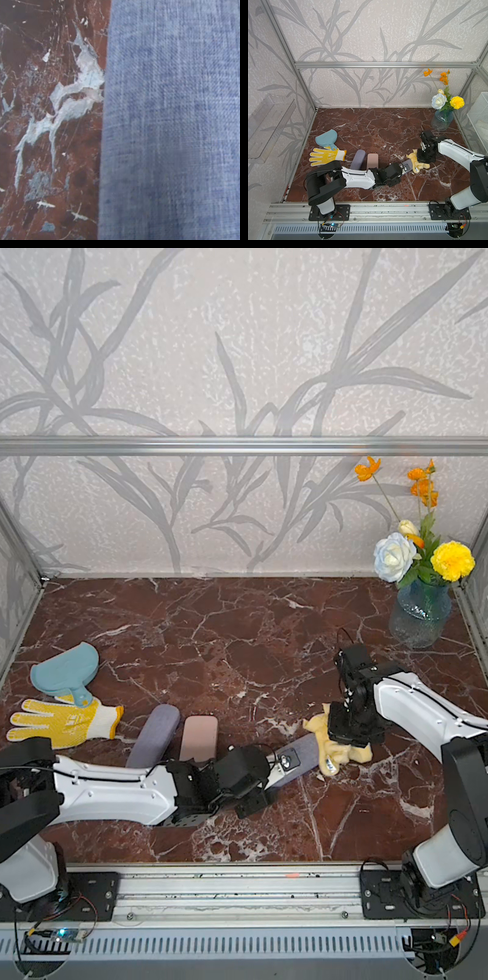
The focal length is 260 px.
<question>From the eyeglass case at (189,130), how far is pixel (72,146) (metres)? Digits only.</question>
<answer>0.098</answer>
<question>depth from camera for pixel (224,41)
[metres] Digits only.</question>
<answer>0.087</answer>
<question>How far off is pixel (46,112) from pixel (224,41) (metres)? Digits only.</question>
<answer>0.124</answer>
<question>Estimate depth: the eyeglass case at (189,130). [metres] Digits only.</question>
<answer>0.078</answer>
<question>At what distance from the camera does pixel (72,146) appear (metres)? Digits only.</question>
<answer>0.164</answer>
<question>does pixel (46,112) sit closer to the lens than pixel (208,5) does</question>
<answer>no</answer>
